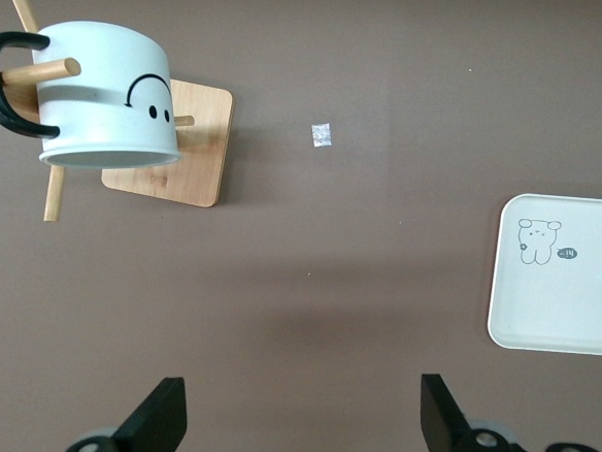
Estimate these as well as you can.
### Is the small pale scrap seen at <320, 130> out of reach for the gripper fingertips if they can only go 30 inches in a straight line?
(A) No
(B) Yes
A

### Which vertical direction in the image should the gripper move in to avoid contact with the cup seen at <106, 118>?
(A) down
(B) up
A

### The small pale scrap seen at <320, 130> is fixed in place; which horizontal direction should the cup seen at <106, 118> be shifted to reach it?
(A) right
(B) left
A

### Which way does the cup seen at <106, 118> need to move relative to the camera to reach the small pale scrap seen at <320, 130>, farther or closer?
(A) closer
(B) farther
B

